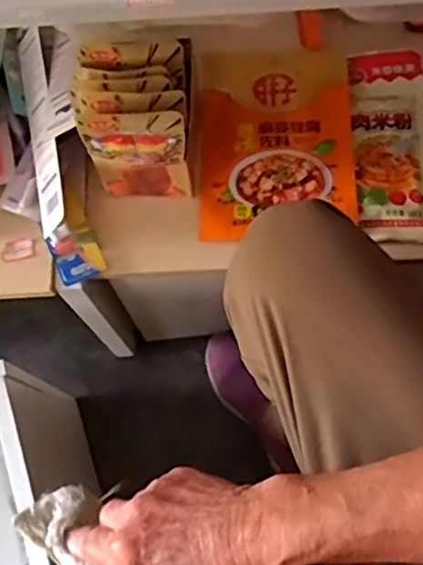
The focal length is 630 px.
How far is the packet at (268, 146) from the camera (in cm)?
60.7
